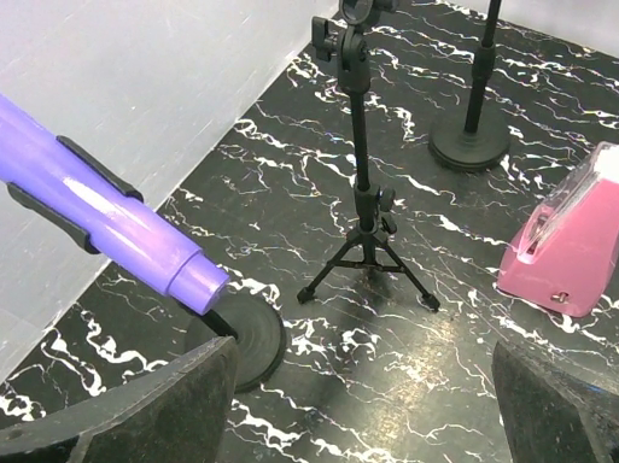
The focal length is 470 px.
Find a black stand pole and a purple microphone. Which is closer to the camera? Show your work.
Black stand pole: pixel (477, 147), depth ~ 62.8 cm
Purple microphone: pixel (53, 177), depth ~ 22.5 cm
Depths: 22.5 < 62.8
Closer: purple microphone
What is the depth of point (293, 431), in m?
0.498
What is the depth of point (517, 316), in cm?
53.9
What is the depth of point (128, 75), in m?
0.509
